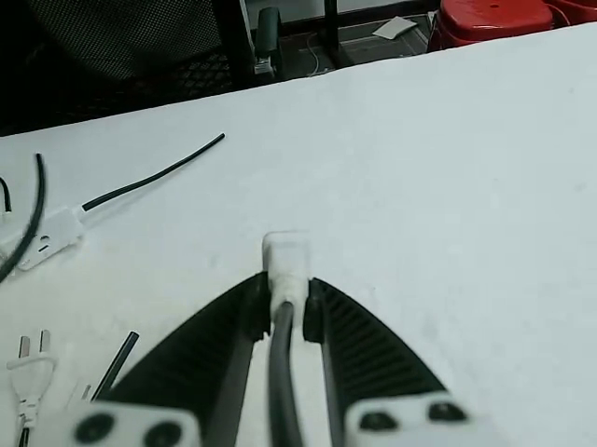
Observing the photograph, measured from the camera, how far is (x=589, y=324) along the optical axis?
218 mm

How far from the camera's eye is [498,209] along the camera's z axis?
27.3 centimetres

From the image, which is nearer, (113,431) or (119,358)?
(113,431)

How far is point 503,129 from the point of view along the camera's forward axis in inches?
12.61

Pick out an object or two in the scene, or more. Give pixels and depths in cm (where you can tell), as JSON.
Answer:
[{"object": "corded socket", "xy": [47, 240], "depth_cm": 30.2}, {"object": "white connector", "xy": [287, 254]}]

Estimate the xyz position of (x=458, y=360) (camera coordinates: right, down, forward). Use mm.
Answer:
(84, 73, 216)

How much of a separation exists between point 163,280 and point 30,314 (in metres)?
0.09

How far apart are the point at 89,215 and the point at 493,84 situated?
34.3cm

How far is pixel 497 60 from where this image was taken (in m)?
0.38

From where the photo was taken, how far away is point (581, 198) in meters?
0.27

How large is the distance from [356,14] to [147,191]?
172.5 centimetres

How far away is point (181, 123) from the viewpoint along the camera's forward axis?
0.39 metres

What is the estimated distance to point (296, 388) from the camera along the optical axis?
0.22 meters

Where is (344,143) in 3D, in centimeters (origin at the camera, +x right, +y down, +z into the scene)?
(4.1, -5.8, 33.5)

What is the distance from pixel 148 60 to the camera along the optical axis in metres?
0.65

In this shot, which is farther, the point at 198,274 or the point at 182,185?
the point at 182,185

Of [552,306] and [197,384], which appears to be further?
[552,306]

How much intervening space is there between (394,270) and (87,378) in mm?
186
